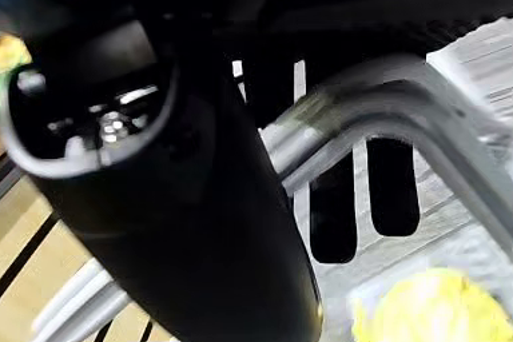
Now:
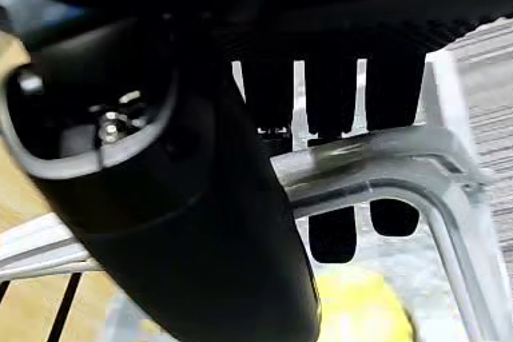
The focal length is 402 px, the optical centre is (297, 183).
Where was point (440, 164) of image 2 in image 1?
moved
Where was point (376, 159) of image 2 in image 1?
moved
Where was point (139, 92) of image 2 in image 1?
on the gripper
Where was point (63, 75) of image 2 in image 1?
on the gripper
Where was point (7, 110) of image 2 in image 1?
on the gripper
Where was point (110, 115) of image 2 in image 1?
on the gripper
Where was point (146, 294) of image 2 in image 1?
on the gripper
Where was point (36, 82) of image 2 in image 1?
on the gripper
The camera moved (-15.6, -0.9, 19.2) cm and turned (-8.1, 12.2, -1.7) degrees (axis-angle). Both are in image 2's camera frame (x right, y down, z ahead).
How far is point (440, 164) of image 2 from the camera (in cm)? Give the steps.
Same point in image 1: it moved, so can't triangulate
Depth by eye ≈ 9.6 cm
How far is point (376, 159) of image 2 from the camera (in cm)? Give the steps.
Same point in image 1: it moved, so can't triangulate
Depth by eye ≈ 9.5 cm
